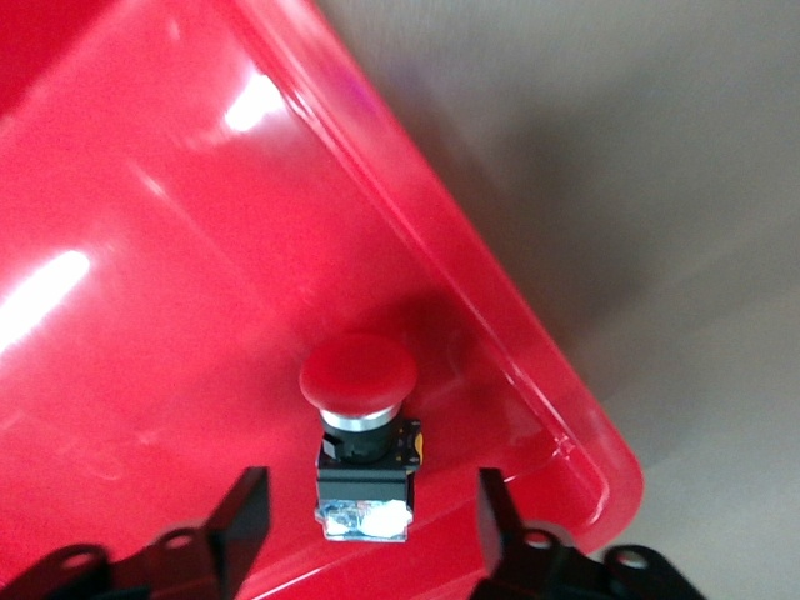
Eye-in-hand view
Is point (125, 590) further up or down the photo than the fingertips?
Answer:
Down.
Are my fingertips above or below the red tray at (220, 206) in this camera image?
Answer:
Below.
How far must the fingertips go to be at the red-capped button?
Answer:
Around 40mm.
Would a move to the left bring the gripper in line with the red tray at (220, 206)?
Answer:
Yes.
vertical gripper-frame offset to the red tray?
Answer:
Up by 95mm.
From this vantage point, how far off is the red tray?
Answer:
Around 158mm.
